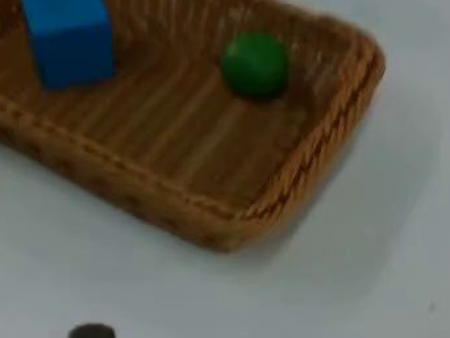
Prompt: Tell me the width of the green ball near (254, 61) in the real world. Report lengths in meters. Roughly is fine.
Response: Roughly 0.04 meters.

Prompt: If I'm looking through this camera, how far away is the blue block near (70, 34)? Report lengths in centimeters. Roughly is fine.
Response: Roughly 50 centimeters.

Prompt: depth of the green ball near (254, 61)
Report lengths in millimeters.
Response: Roughly 508 millimeters.

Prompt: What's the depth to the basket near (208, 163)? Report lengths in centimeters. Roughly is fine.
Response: Roughly 49 centimeters.

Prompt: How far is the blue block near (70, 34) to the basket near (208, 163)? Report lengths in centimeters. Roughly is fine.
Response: Roughly 12 centimeters.

